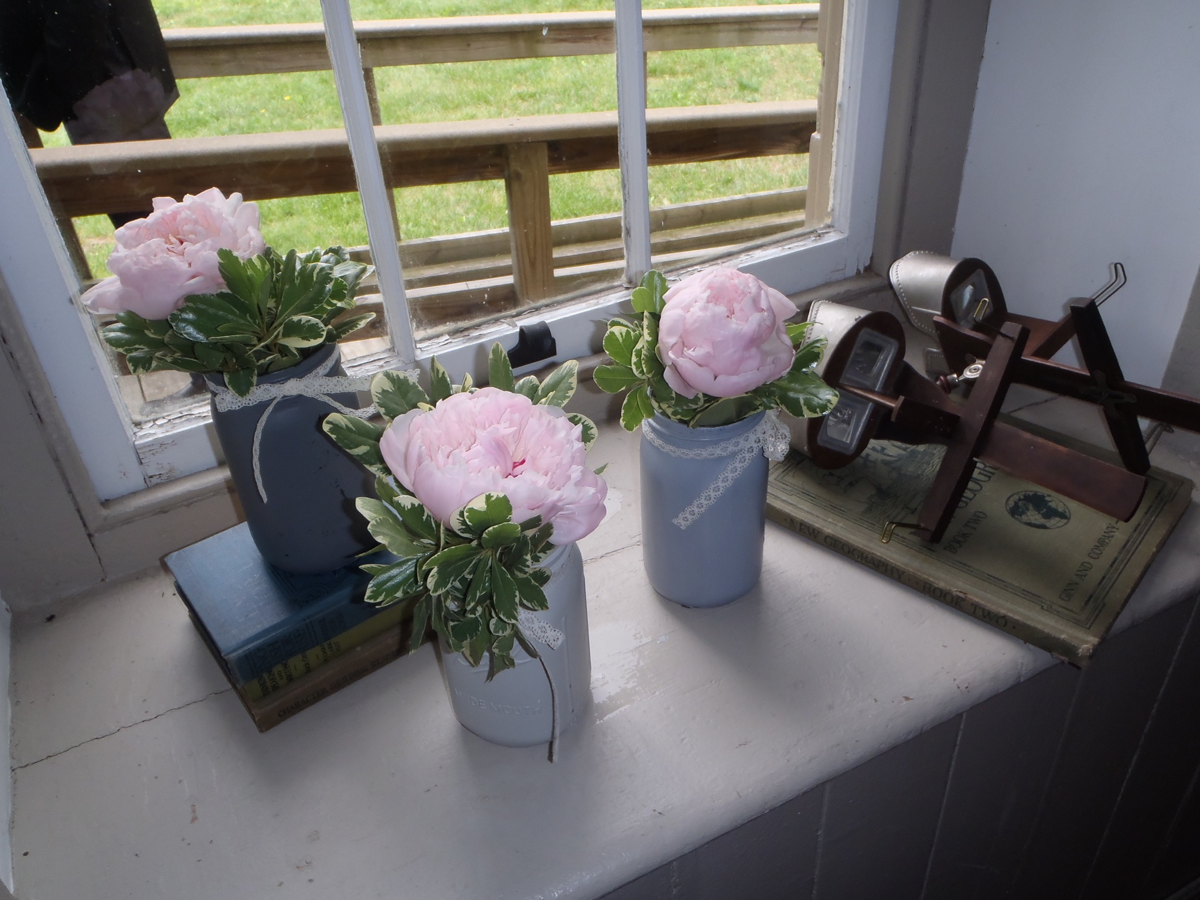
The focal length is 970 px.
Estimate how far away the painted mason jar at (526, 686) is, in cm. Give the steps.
Edges: (554, 547), (554, 759)
Real size ≈ 12.3 cm
Apparent size = 759 - 547 = 212 px
Distance = focal length · real size / apparent size = 970 · 12.3 / 212 = 56.3 cm
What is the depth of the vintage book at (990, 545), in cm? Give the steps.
Edges: (794, 451), (1125, 604)
Real size ≈ 27.4 cm
Apparent size = √((1125 - 794)² + (604 - 451)²) = 365 px
Distance = focal length · real size / apparent size = 970 · 27.4 / 365 = 72.8 cm
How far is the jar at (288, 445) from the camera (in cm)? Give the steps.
Edges: (274, 371), (327, 570)
Real size ≈ 12.9 cm
Apparent size = √((327 - 274)² + (570 - 371)²) = 206 px
Distance = focal length · real size / apparent size = 970 · 12.9 / 206 = 60.7 cm
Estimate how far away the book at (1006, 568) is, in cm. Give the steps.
Edges: (791, 450), (1125, 606)
Real size ≈ 27.6 cm
Apparent size = √((1125 - 791)² + (606 - 450)²) = 369 px
Distance = focal length · real size / apparent size = 970 · 27.6 / 369 = 72.6 cm
